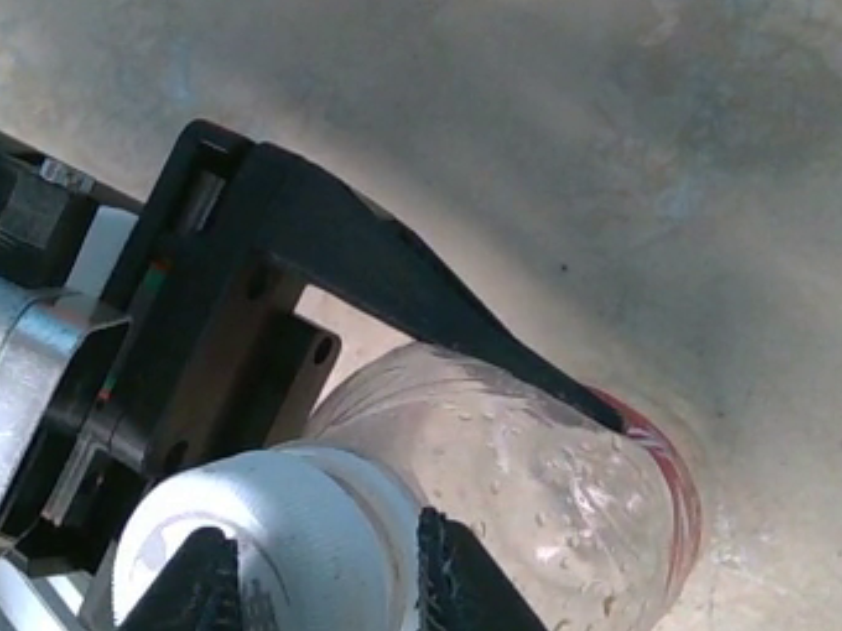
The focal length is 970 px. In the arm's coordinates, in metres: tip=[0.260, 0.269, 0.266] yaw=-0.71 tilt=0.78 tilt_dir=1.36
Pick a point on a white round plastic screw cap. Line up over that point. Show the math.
White round plastic screw cap: at (315, 617)
Going straight down, the gripper lands at: (373, 560)
Error right in the picture ≈ -0.005 m
Error up in the picture ≈ -0.005 m
Picture right, in the arm's axes = (cos(yaw), sin(yaw)) = (cos(-0.71), sin(-0.71)) = (0.758, -0.652)
Picture up, in the arm's axes = (-sin(yaw), cos(yaw)) = (0.652, 0.758)
Move = error right × picture right + error up × picture up = -0.005 × (0.758, -0.652) + (-0.005) × (0.652, 0.758) = (-0.007, -0.001) m
New position = tip + move = (0.260, 0.269) + (-0.007, -0.001) = (0.253, 0.268) m
Distance to move = √((-0.007)² + (-0.001)²) = 0.007 m
Already lined up (within 0.02 m)? 0.007 < 0.02, so yes
